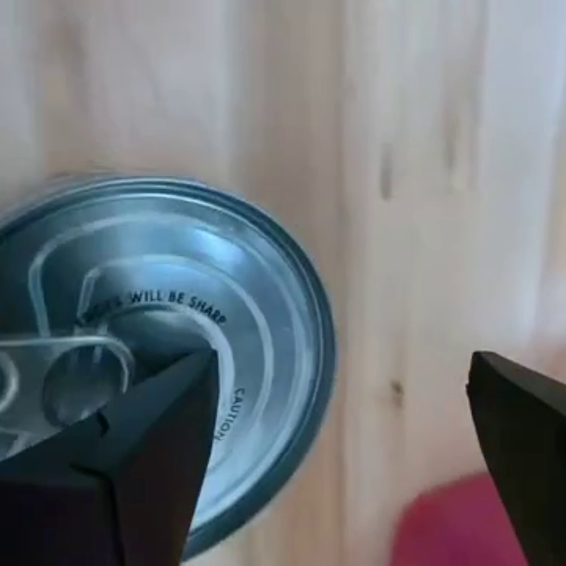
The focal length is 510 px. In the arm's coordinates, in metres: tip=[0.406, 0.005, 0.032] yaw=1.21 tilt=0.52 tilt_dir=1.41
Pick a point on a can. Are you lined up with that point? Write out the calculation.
Can: pixel (132, 269)
Going straight down, the gripper lands at: (258, 315)
Error right in the picture ≈ -0.039 m
Error up in the picture ≈ 0.023 m
Picture right, in the arm's axes = (cos(yaw), sin(yaw)) = (cos(1.21), sin(1.21)) = (0.353, 0.936)
Picture up, in the arm's axes = (-sin(yaw), cos(yaw)) = (-0.936, 0.353)
Move = error right × picture right + error up × picture up = -0.039 × (0.353, 0.936) + 0.023 × (-0.936, 0.353) = (-0.035, -0.028) m
Target = tip + move = (0.406, 0.005) + (-0.035, -0.028) = (0.371, -0.023) m
Length of the move = √((-0.035)² + (-0.028)²) = 0.045 m
Lined up (within 0.02 m)? 0.045 ≥ 0.02, so no
